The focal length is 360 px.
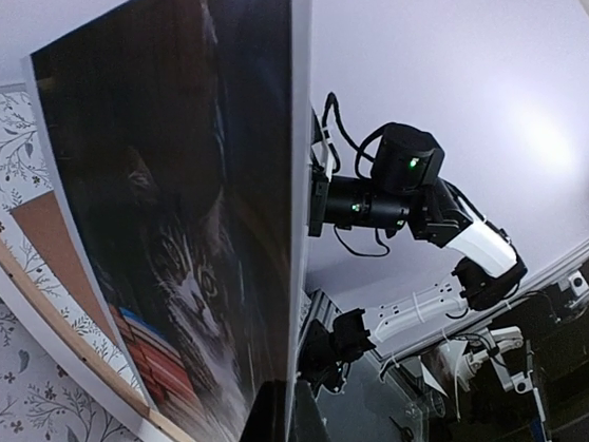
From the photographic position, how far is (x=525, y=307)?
756 mm

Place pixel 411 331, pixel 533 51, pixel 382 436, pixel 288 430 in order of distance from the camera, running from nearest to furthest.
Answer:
pixel 288 430
pixel 533 51
pixel 382 436
pixel 411 331

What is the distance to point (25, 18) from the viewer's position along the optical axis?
0.382 meters

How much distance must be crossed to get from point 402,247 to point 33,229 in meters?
0.743

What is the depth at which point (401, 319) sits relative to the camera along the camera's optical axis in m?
0.613

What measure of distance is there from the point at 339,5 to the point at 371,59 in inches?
5.27

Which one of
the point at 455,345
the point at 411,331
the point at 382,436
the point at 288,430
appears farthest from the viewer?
the point at 455,345

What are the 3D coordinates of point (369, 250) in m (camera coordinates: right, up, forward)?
(0.180, -0.071, 0.843)

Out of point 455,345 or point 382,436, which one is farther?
point 455,345

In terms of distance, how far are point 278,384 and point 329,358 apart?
2.113 feet

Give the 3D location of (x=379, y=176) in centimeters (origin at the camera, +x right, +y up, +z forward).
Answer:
(9.2, 4.8, 38.1)

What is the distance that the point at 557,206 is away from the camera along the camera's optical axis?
0.693 m

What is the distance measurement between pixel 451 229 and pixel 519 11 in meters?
0.549

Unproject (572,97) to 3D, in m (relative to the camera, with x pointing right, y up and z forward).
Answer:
(0.613, 0.265, 0.595)

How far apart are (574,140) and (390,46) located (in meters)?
0.471

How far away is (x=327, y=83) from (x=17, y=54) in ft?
1.992

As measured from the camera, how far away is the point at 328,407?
664 millimetres

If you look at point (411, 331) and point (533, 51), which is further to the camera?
point (411, 331)

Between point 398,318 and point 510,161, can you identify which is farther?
point 510,161

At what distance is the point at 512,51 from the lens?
1.963ft

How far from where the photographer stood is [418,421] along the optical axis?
904 mm

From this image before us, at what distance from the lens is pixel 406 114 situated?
2.319 feet

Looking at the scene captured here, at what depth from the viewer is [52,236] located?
41.6 cm
